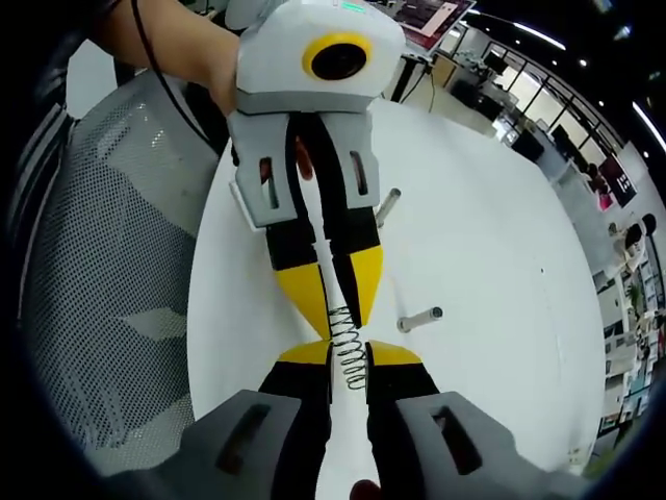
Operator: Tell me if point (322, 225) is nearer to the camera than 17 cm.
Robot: Nope
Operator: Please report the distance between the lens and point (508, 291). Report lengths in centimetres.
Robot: 26.6 cm.
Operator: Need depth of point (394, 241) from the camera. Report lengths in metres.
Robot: The depth is 0.255 m.
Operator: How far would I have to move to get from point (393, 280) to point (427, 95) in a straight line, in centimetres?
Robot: approx 414.2 cm
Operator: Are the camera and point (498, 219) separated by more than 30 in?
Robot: Nope
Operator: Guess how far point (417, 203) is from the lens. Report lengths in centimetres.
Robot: That's 29.9 cm.
